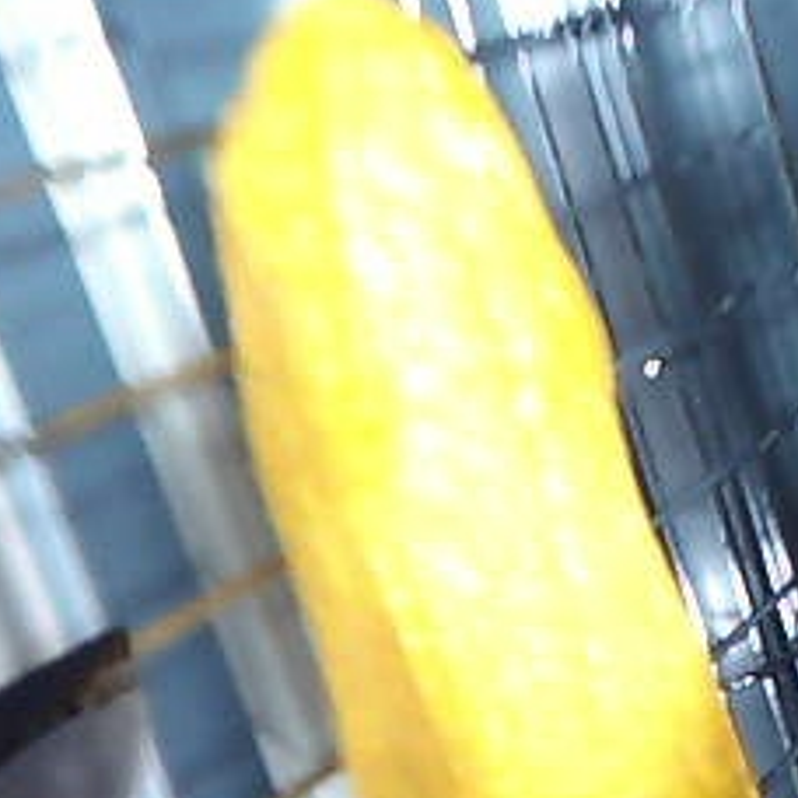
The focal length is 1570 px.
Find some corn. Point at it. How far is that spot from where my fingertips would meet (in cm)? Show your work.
Where the fingertips would meet: at (614, 674), depth ≈ 13.4 cm
Corn: at (537, 740), depth ≈ 16.7 cm
Ahead = object depth - fingertip depth = 16.7 - 13.4 = 3.3 cm
Right of the fingertips ≈ -0.8 cm
Down from the fingertips ≈ 1.3 cm
Distance = √(ahead² + right² + down²) = √(3.3² + (-0.8)² + 1.3²) = 3.6 cm
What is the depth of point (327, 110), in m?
0.167
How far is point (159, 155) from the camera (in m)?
0.201
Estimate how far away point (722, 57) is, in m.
0.301
